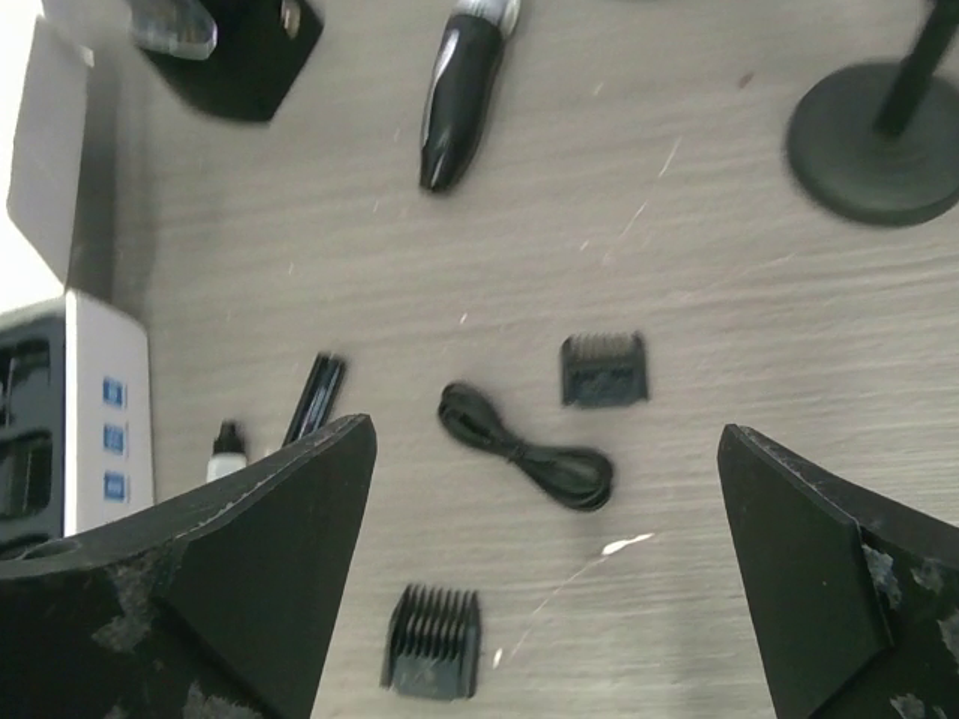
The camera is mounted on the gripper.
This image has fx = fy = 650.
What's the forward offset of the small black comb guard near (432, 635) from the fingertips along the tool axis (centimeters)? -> approx. 2.3 cm
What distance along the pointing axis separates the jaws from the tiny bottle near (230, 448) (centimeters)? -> approx. 12.4 cm
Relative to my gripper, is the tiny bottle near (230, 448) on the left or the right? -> left
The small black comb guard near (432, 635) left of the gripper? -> yes
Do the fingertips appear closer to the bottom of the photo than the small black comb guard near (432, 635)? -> no
